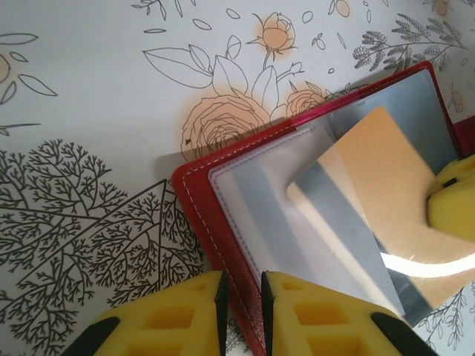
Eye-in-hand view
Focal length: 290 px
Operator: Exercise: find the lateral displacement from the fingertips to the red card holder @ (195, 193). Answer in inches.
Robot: Should be 0.7 inches left.
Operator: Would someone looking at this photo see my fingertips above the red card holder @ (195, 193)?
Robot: No.
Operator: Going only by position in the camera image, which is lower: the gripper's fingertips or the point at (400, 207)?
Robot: In the camera image, the gripper's fingertips appear lower than the point at (400, 207).
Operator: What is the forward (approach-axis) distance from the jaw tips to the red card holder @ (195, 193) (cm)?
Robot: 1.5 centimeters along the approach axis.
